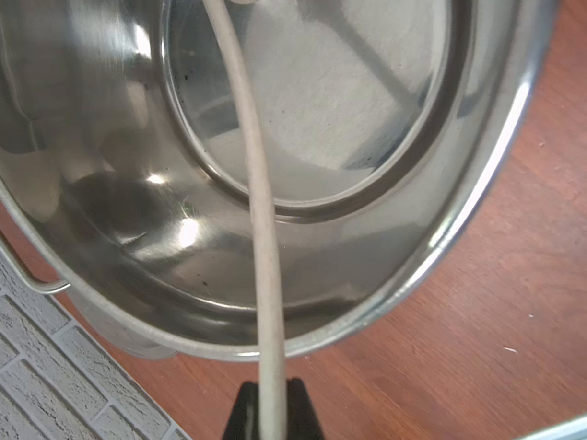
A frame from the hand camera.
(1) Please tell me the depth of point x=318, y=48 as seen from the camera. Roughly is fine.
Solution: That's 24 cm.
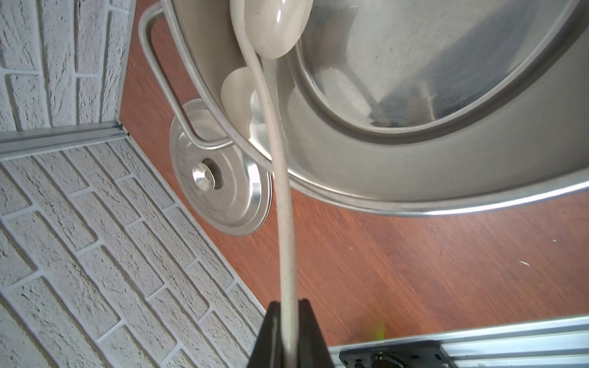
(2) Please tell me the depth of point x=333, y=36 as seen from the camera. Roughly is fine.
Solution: That's 23 cm.
